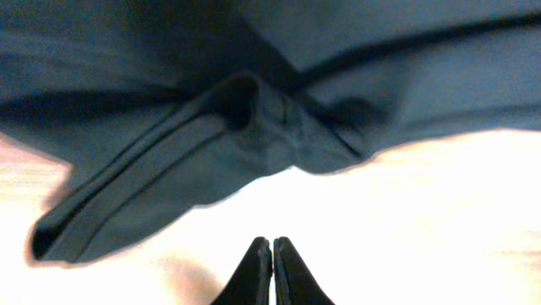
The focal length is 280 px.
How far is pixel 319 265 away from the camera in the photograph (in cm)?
19.8

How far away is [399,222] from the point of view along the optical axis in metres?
0.193

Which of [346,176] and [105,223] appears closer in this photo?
[105,223]

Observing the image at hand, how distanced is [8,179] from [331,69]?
6.74 inches

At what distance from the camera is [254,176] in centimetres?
15.3

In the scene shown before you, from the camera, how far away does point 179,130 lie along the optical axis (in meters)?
0.134

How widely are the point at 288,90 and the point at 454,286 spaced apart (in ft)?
0.766

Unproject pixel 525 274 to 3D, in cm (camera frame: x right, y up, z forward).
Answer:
(22.8, -11.0, 24.6)

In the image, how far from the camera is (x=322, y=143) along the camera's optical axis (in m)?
0.149

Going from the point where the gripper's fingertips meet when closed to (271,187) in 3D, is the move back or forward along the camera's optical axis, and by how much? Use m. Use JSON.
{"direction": "forward", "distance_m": 0.068}

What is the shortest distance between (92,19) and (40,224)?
109mm

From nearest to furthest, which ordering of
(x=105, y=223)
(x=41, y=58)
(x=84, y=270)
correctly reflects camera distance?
(x=41, y=58) → (x=105, y=223) → (x=84, y=270)

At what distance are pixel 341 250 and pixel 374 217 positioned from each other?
1.31 inches

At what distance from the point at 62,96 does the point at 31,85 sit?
0.012m

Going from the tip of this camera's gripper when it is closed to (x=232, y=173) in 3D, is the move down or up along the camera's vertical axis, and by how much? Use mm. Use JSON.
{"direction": "up", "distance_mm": 23}

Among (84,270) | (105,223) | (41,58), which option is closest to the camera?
(41,58)

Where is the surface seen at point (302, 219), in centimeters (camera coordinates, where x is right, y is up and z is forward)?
(1.9, -4.3, 17.7)

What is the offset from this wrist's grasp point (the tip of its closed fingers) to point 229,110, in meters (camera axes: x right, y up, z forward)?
(-0.020, 0.054, 0.040)

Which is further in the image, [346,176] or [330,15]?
[346,176]

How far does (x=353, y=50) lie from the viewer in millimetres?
135

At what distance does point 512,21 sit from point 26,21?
8.86 inches

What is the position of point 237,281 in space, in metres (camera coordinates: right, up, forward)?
(-0.008, -0.029, 0.062)

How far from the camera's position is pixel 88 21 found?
0.362 ft

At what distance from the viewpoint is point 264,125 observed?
0.136 m

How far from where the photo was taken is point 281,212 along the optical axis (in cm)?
17.2

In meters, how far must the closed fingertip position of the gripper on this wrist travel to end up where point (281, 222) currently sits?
0.081

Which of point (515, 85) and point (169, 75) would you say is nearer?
point (169, 75)
